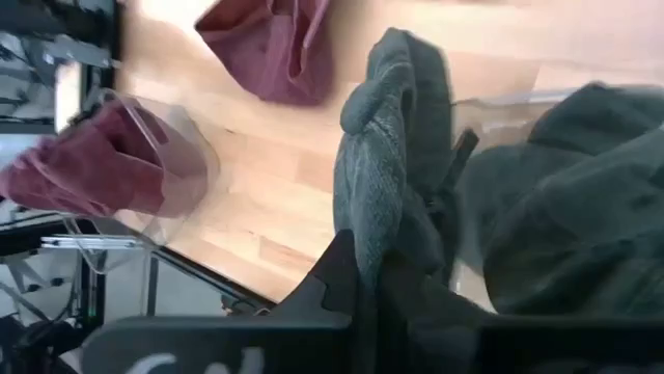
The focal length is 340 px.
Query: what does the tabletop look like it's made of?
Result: it looks like it's made of light-coloured wood.
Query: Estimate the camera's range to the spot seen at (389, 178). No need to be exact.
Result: 94 millimeters
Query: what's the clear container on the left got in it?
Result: a maroon cloth item, partly hanging out
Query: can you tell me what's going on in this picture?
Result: a black gripper is holding a dark greyish-green cloth item over a light wooden table, with maroon cloth items and clear bins around it.
